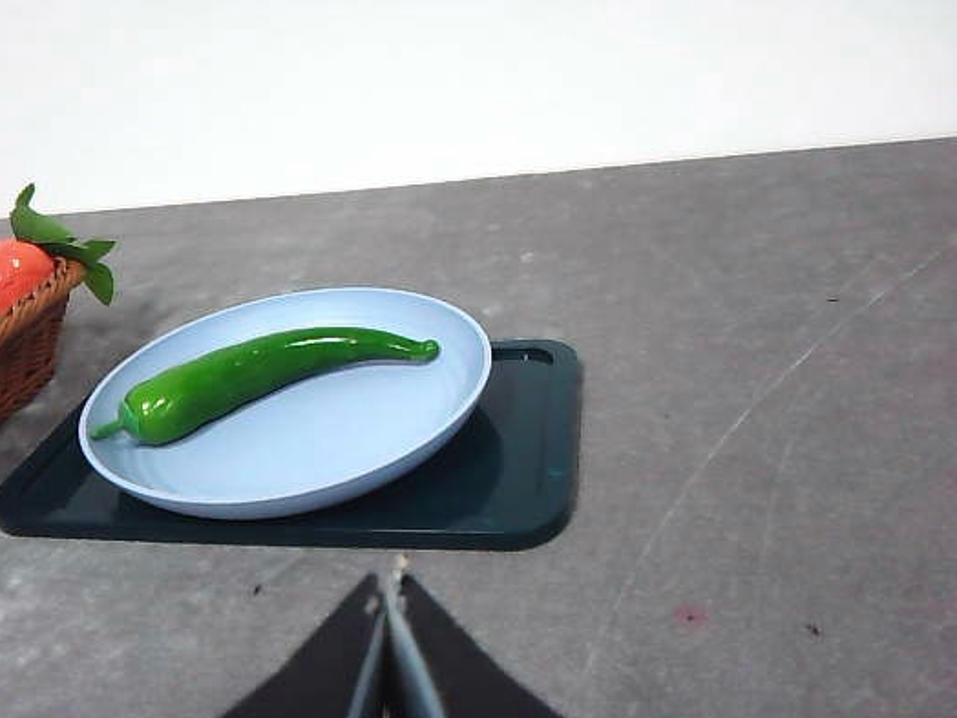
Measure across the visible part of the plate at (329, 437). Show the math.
True size ≈ 19.0 cm
Edges: (84, 455), (490, 354)
Size in pixels = √((490 − 84)² + (455 − 354)²) = 418 px
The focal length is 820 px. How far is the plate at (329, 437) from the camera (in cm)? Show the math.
Distance from the camera = focal length × true size / size in pixels = 820 × 19.0 / 418 = 37.3 cm
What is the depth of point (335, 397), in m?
0.425
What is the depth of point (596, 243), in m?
0.551
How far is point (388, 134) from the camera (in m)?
0.693
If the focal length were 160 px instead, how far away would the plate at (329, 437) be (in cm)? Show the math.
Distance from the camera = focal length × true size / size in pixels = 160 × 19.0 / 418 = 7.3 cm
